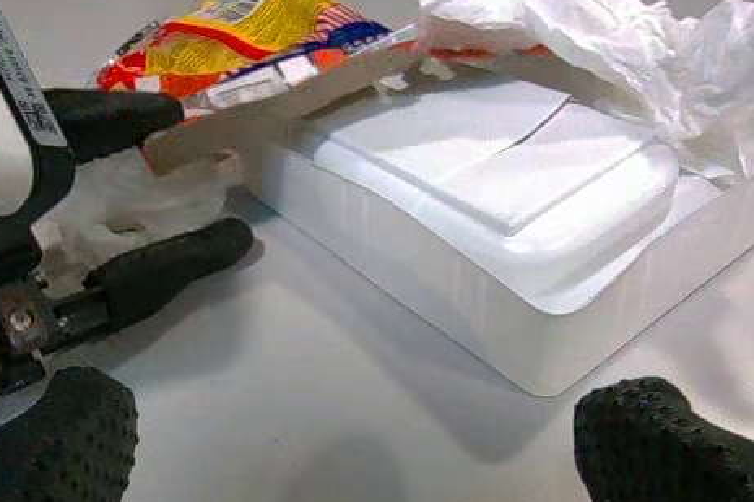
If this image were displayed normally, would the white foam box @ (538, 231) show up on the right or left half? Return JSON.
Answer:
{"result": "right"}
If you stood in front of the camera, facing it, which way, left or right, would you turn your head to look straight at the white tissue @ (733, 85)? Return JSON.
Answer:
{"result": "left"}
